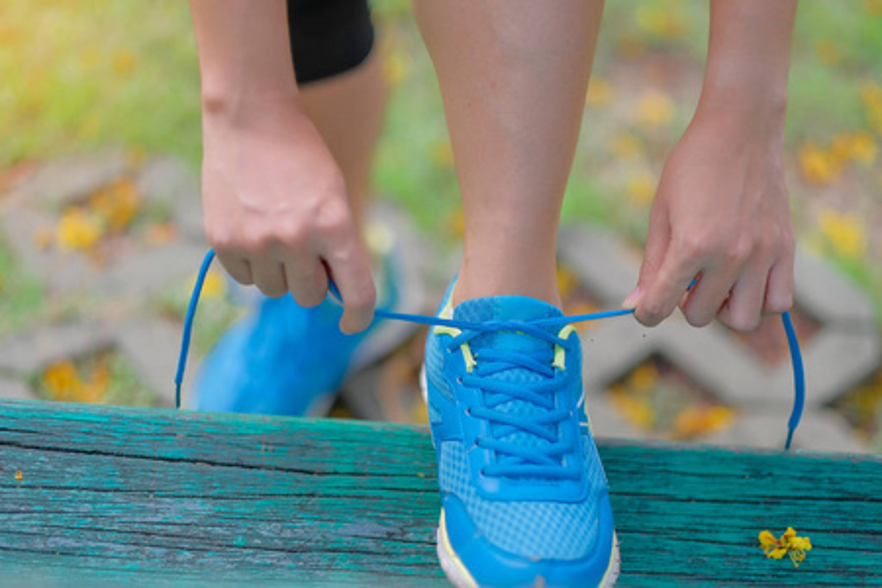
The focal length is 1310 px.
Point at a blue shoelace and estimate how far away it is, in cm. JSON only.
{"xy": [504, 361], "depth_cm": 72.1}
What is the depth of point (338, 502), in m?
0.739
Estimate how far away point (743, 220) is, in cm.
69.4
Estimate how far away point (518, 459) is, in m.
0.699
